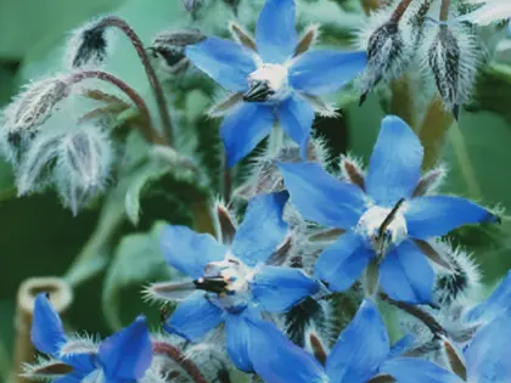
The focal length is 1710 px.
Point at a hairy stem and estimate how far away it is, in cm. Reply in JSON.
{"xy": [149, 72], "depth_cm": 23.8}
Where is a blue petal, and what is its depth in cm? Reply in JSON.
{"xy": [358, 349], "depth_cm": 19.7}
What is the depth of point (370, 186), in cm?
20.7
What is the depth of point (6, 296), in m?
0.324
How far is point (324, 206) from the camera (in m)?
0.202
